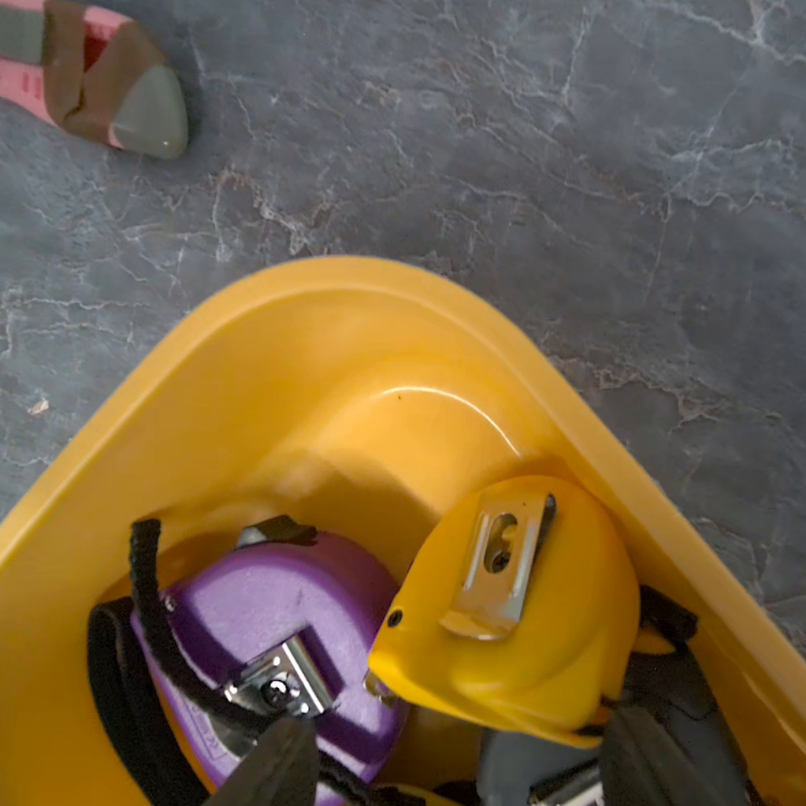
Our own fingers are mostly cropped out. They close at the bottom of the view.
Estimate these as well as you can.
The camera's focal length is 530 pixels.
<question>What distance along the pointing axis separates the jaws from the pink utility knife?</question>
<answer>0.127m</answer>
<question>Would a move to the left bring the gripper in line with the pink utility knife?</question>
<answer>Yes</answer>
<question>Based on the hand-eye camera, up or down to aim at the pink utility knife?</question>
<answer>Up</answer>
